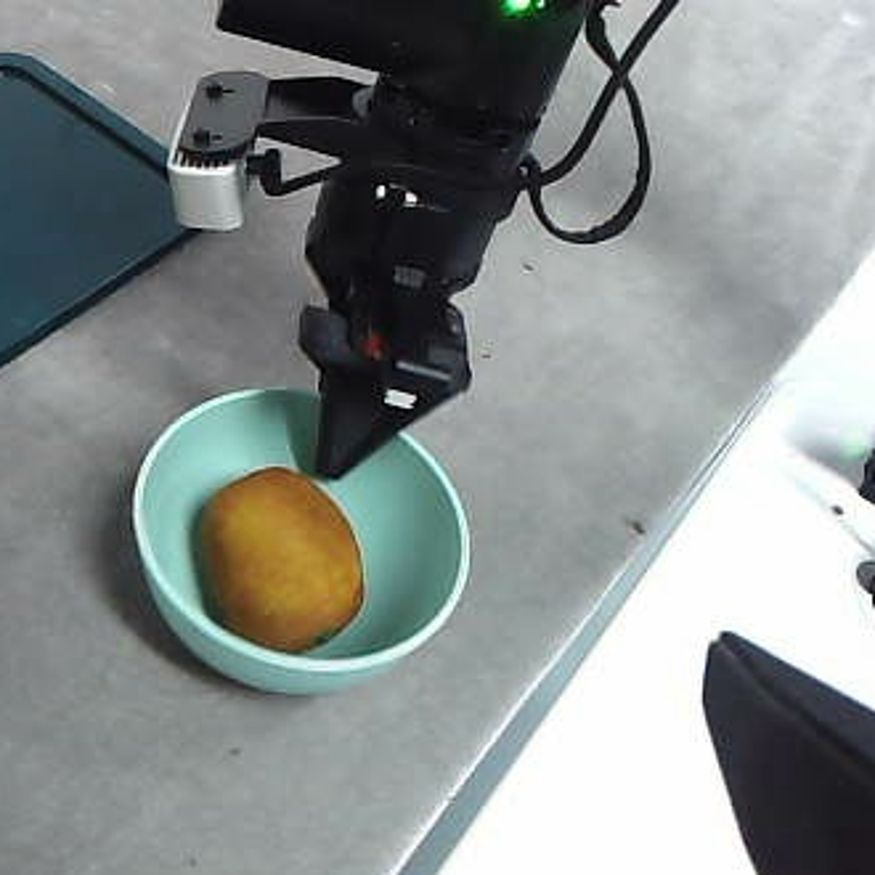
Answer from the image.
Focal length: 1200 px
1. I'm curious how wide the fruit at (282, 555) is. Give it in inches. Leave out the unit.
2.2
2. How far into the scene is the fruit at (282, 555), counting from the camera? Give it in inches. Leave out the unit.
16.7
